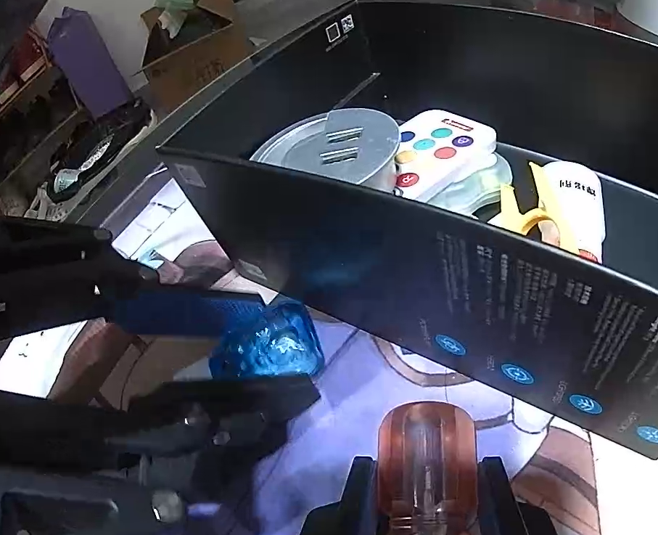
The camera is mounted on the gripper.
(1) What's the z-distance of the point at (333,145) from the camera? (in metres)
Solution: around 0.154 m
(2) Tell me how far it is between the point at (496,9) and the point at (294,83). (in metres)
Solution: around 0.085 m
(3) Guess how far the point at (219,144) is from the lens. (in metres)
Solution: around 0.160 m
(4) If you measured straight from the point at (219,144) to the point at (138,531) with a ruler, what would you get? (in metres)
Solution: around 0.129 m
